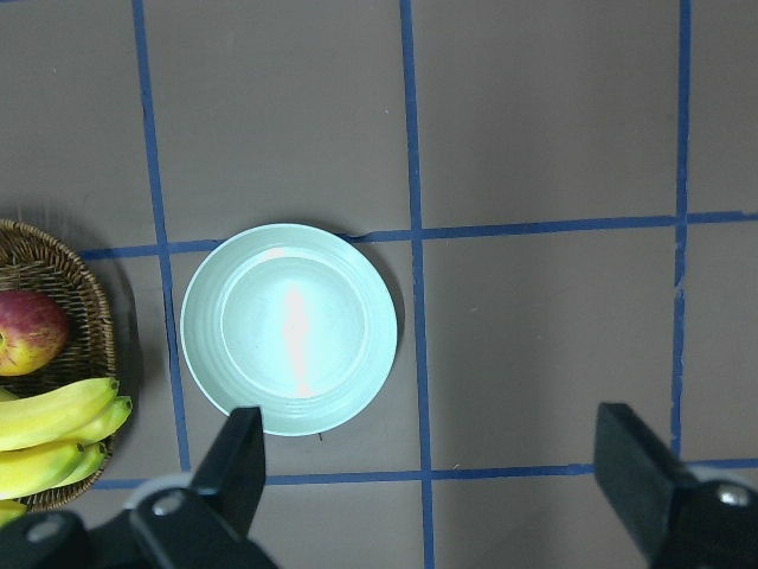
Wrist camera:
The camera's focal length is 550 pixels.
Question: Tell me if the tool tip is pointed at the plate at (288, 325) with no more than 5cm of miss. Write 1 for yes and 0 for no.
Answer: 0

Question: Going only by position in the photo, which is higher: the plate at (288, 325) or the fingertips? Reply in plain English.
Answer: The plate at (288, 325) is higher in the photo.

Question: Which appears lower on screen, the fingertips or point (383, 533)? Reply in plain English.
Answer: In the image, point (383, 533) appears lower than the fingertips.

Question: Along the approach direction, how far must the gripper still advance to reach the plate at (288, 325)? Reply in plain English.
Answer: The approach depth from the fingertips to the plate at (288, 325) is about 35.1cm.

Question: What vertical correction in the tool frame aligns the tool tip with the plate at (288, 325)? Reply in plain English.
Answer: For the arm to point straight at the plate at (288, 325), its up/down shift in the tool frame is 7.6cm down.

